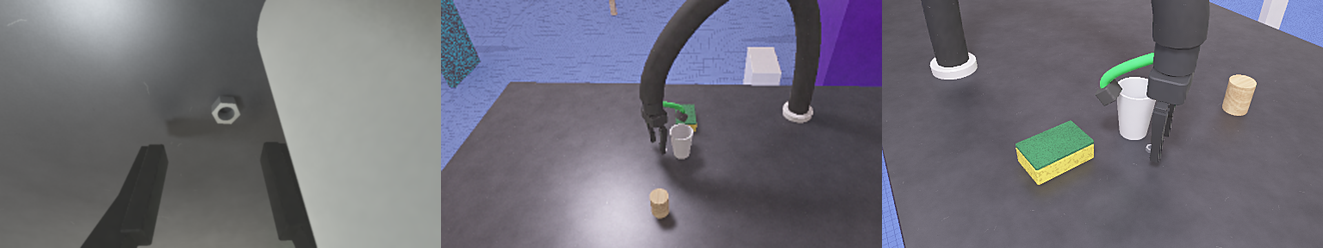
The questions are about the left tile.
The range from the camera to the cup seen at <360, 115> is 0.019 meters.
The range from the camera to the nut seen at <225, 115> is 0.105 meters.
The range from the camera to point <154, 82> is 0.093 meters.
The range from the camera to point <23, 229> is 0.176 meters.
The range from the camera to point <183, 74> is 0.091 meters.
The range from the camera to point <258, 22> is 0.078 meters.
